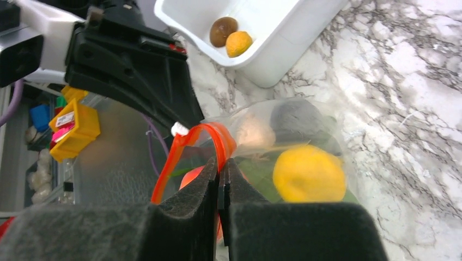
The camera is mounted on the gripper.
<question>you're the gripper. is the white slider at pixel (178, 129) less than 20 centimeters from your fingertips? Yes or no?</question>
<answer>yes</answer>
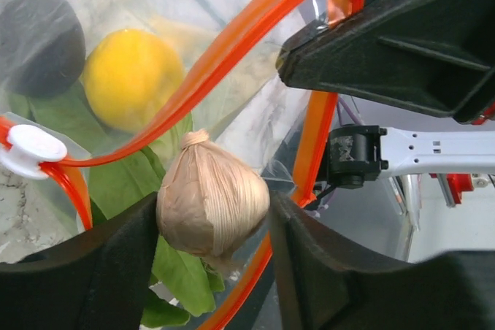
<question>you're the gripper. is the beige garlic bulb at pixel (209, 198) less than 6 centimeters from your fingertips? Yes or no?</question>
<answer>yes</answer>
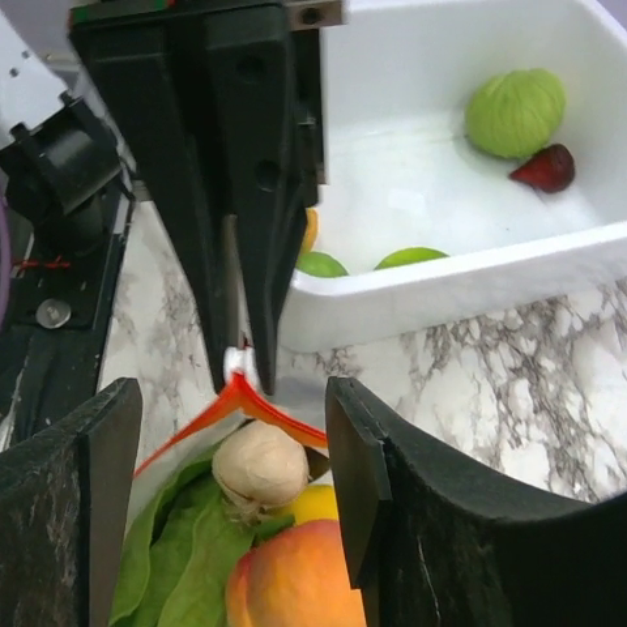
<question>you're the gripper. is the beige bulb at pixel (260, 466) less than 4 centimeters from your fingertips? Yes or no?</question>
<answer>no</answer>
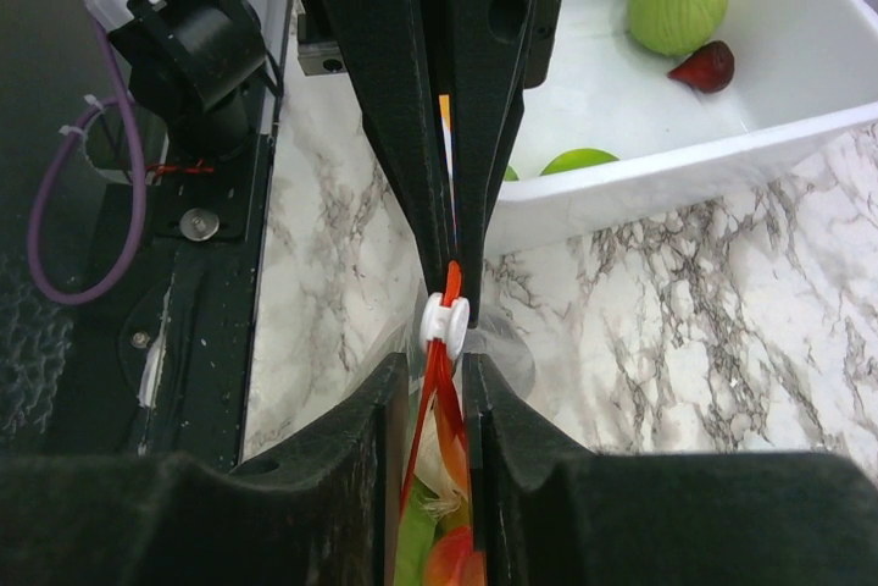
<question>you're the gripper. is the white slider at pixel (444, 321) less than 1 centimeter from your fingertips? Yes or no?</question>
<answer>no</answer>
